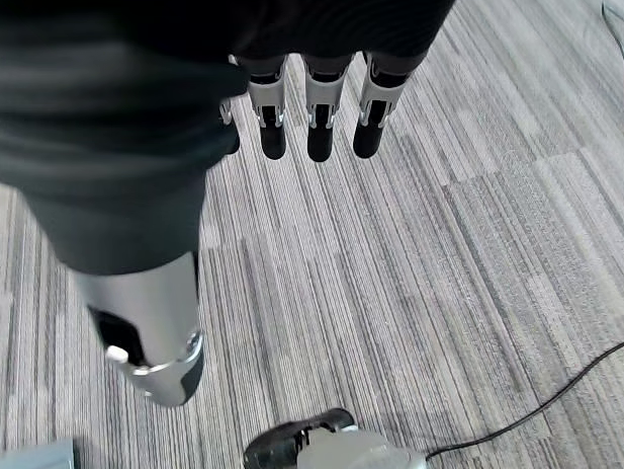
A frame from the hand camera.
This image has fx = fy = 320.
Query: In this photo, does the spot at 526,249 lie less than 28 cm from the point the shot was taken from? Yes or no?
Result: No
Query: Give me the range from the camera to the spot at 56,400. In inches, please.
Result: 21.9 in
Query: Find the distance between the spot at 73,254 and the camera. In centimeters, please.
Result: 5.2 cm
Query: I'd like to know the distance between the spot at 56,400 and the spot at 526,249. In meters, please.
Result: 0.934 m
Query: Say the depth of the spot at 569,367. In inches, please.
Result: 22.4 in
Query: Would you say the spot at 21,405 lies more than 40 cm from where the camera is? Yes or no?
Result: Yes
